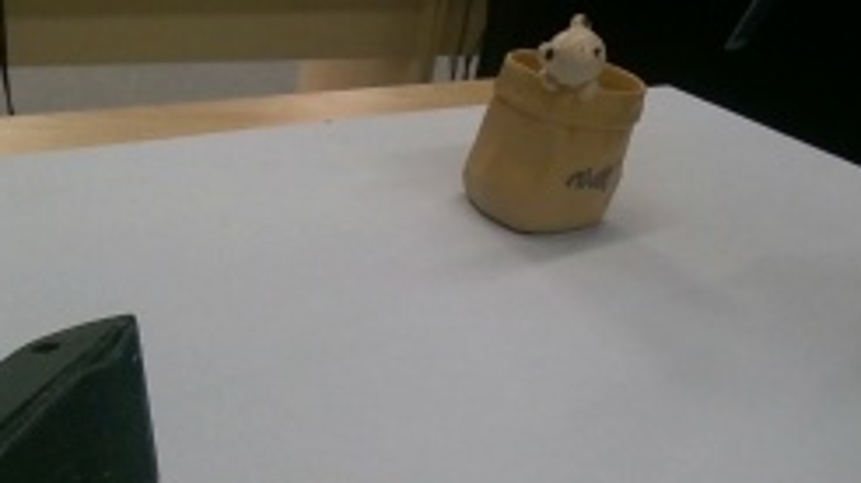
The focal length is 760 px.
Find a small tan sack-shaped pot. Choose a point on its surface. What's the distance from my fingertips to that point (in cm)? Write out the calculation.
Where the fingertips would meet: pixel (515, 346), depth ≈ 11.2 cm
Small tan sack-shaped pot: pixel (544, 169), depth ≈ 37.6 cm
Forward = object depth - fingertip depth = 37.6 - 11.2 = 26.4 cm
Right of the fingertips ≈ 3.8 cm
Down from the fingertips ≈ -8.3 cm
Total distance = √(forward² + right² + down²) = √(26.4² + 3.8² + (-8.3)²) = 27.9 cm
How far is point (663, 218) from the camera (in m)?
0.45
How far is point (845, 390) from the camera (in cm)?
32.9
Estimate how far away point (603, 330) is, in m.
0.33
